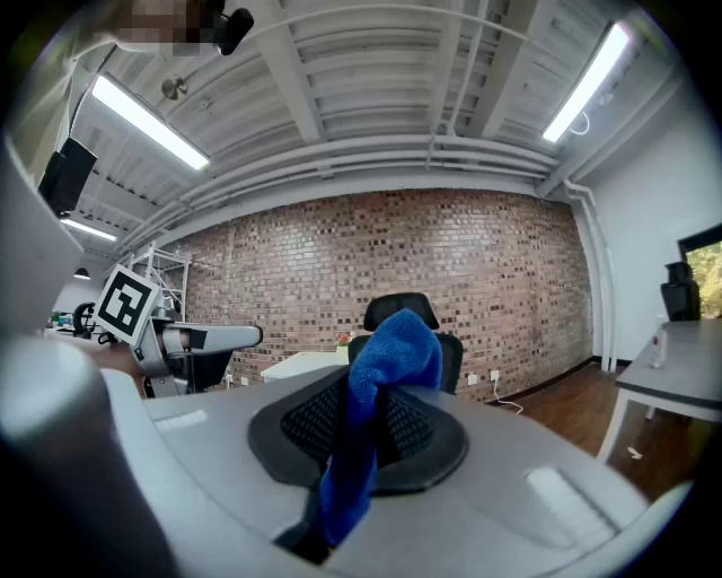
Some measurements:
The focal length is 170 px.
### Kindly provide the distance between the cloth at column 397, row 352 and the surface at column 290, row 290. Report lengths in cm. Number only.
171.4

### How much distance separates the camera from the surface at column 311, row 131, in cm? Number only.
122.2

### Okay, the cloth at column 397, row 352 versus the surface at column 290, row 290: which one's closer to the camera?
cloth at column 397, row 352

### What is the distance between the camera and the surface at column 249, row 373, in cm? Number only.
155.3

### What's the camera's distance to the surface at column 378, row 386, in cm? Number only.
9.4

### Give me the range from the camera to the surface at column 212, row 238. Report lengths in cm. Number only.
190.2

